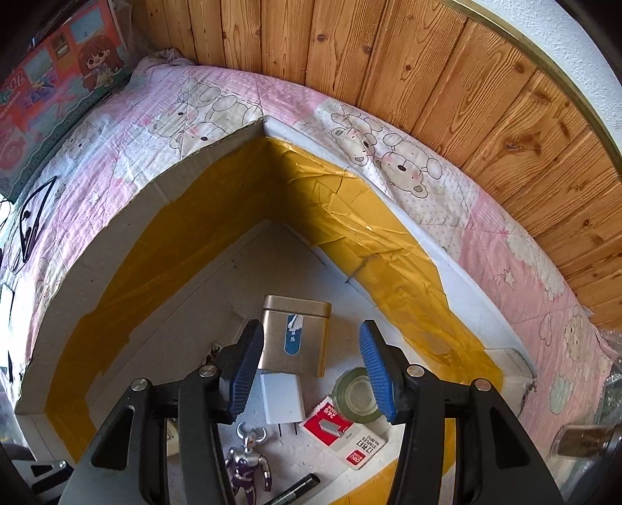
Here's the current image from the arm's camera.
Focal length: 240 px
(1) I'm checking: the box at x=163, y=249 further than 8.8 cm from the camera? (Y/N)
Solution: Y
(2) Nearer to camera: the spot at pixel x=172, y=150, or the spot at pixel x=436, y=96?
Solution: The spot at pixel x=436, y=96
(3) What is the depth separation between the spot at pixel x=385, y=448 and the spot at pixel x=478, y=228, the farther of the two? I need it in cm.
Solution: About 10 cm
